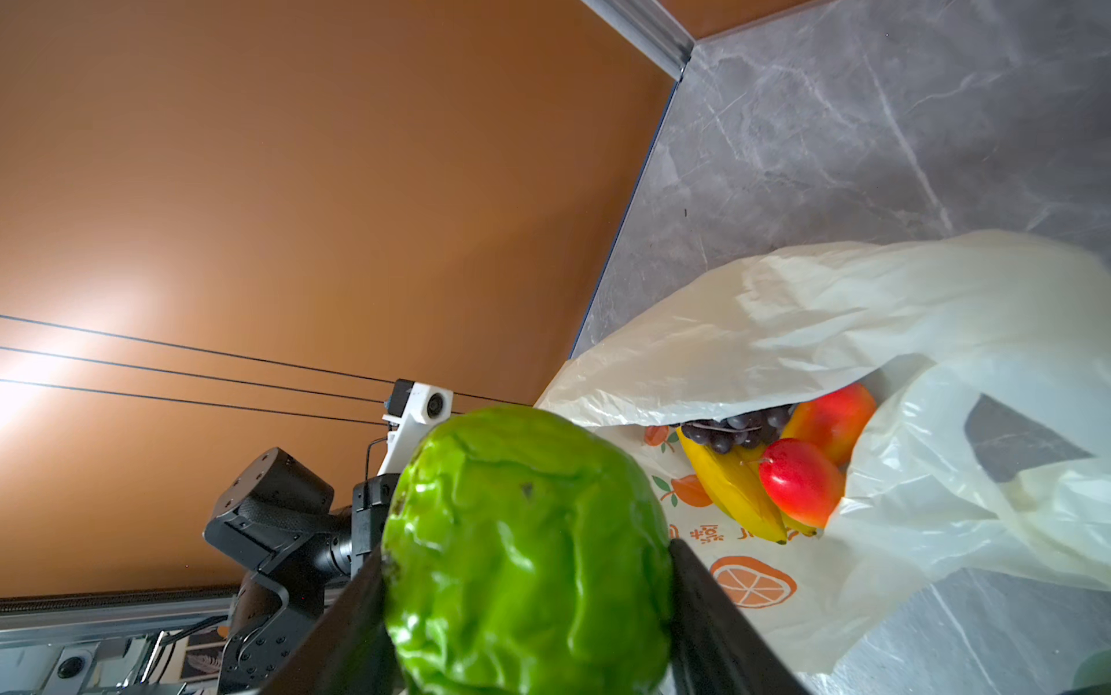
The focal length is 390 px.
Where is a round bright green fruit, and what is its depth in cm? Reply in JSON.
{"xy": [526, 558], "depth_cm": 6.9}
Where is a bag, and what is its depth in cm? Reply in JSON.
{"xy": [970, 324], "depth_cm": 14.9}
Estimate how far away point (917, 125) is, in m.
0.332
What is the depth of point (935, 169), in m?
0.316
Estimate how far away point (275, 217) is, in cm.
50.1
